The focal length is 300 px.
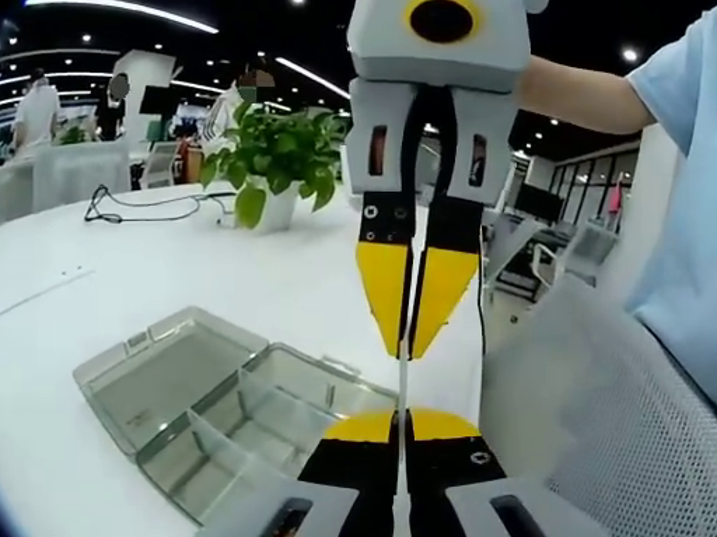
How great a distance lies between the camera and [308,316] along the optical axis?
1.233 ft

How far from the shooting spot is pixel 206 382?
0.201 meters

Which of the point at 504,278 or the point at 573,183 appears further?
the point at 573,183

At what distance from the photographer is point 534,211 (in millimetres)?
2870

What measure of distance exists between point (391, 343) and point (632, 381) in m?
0.213

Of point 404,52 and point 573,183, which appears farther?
point 573,183

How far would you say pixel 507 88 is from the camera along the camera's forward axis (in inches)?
4.15

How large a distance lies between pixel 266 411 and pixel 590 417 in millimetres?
274

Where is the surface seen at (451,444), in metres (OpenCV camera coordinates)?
(0.025, 0.051, 0.071)

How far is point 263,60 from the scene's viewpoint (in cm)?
406.0

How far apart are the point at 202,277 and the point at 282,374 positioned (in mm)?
253

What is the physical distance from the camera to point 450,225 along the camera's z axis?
111 mm

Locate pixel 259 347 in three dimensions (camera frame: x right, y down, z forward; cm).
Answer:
(-8.9, 6.8, 24.5)

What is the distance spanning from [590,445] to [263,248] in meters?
0.589

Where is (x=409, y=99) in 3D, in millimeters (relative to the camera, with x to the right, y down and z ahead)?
(21, -79, 121)

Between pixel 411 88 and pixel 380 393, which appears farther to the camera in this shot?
pixel 380 393

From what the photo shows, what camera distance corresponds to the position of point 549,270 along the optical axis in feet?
7.182

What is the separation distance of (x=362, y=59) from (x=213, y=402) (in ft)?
0.721

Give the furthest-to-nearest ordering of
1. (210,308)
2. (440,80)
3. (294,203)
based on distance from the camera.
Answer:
(294,203) > (210,308) > (440,80)

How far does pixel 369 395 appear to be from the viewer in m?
0.210

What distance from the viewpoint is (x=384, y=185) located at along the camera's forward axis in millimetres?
119

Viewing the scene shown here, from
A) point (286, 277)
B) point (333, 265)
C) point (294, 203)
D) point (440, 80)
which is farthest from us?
point (294, 203)

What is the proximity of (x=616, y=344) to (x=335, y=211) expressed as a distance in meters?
0.959
